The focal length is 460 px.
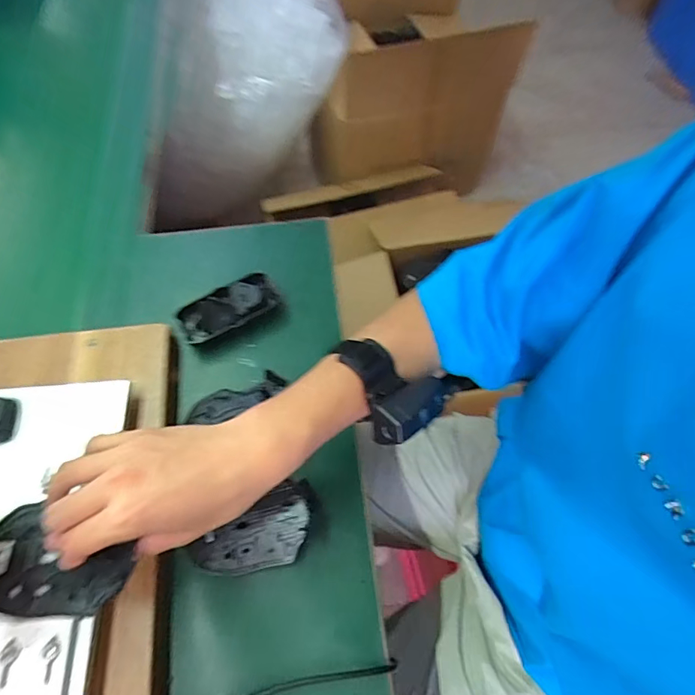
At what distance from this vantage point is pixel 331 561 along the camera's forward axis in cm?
41.6

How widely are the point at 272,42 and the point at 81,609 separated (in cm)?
122.7

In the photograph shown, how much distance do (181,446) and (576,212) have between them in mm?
332

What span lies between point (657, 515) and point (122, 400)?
1.392 ft

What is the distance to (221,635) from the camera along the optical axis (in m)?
0.393

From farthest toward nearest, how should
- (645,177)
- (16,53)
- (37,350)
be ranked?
(16,53), (37,350), (645,177)

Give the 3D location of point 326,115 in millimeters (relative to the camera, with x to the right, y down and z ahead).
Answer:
(-57, -617, 1229)

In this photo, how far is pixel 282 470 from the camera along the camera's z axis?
0.329 meters

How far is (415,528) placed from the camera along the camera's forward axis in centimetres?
60.3

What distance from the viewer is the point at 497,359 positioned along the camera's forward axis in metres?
0.403

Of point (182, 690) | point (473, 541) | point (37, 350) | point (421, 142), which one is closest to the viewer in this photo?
point (182, 690)

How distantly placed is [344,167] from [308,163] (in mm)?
118

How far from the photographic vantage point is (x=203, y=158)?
4.010 ft

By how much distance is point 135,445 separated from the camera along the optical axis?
31.0 cm

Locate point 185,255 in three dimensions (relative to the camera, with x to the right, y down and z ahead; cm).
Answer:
(-19.7, -11.2, 56.3)

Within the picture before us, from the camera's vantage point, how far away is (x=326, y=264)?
0.568m

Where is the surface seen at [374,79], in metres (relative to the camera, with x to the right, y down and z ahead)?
(0.065, -0.651, 1.122)

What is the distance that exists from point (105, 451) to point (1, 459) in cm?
16.6

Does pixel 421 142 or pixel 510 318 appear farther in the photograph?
pixel 421 142

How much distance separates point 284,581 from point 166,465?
182mm

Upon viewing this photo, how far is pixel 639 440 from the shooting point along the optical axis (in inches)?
11.23

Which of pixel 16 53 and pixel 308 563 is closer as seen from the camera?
pixel 308 563

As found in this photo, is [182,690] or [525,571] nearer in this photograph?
[182,690]
